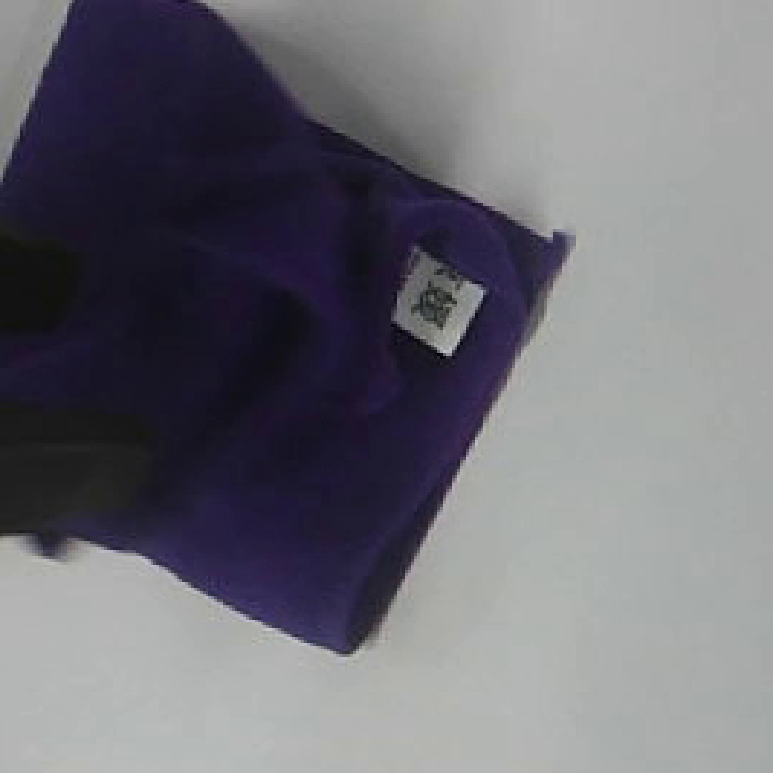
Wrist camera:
- Grasp planning: width of the small white label? Report lengths in millimetres. Leave out the unit.
= 20
